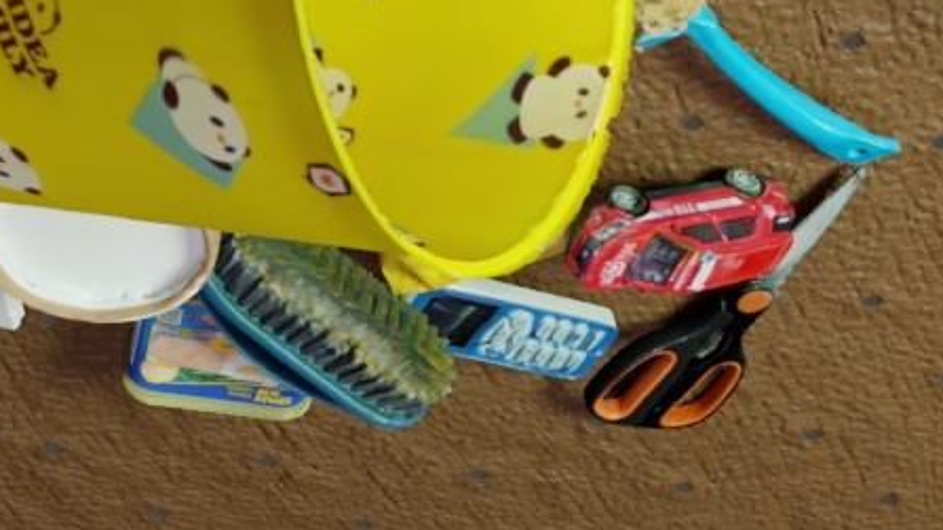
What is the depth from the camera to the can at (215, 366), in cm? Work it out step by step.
Edges: (123, 379), (312, 402)
Actual size across the view ≈ 9.8 cm
Size in pixels = √((312 − 123)² + (402 − 379)²) = 190 px
Focal length ≈ 1940 px
Depth = focal length × actual size ÷ size in pixels = 1940 × 9.8 ÷ 190 = 100.1 cm
